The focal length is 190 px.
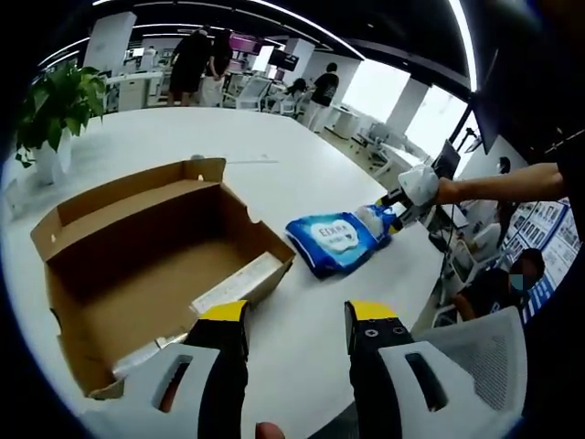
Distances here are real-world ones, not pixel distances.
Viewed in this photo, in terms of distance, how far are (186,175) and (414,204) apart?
485 mm

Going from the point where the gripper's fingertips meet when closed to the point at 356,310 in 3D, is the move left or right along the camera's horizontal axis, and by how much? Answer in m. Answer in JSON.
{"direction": "right", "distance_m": 0.034}

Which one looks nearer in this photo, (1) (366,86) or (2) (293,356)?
(2) (293,356)

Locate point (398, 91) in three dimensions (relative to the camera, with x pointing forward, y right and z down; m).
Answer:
(3.673, 2.502, -3.205)

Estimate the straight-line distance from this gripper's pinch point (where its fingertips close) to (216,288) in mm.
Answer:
100

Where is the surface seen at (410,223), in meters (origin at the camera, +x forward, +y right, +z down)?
(0.383, 0.250, 0.012)

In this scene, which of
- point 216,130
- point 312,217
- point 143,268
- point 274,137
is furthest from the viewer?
point 274,137

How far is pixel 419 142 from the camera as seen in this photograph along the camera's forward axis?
12.049 feet

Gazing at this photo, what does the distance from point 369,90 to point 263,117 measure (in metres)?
4.890

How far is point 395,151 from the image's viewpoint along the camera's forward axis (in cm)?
213.6

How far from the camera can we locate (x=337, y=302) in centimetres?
29.2

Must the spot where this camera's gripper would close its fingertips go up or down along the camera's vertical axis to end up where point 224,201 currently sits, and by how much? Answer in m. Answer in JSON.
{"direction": "up", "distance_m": 0.074}

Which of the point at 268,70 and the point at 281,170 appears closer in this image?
the point at 281,170

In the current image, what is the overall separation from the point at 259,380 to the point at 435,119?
5.117 metres

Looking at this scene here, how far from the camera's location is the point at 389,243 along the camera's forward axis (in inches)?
18.70

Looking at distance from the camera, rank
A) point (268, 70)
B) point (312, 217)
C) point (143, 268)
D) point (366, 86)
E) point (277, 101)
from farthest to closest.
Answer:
1. point (366, 86)
2. point (268, 70)
3. point (277, 101)
4. point (312, 217)
5. point (143, 268)

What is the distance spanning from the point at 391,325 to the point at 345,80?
247.05 inches

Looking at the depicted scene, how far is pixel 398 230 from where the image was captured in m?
0.401

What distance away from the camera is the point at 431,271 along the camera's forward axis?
0.457 metres

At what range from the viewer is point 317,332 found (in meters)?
0.241

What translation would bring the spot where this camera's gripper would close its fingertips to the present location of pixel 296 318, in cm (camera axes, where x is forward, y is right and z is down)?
(12.4, -0.2, 9.2)

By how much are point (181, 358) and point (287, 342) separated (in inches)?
8.04

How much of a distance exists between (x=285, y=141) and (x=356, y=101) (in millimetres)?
5079

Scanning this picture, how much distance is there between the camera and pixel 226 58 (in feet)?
5.986

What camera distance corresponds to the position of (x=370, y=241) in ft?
1.263

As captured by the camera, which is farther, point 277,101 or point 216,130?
point 277,101

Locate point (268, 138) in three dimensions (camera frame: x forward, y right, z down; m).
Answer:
(0.705, -0.122, -0.311)
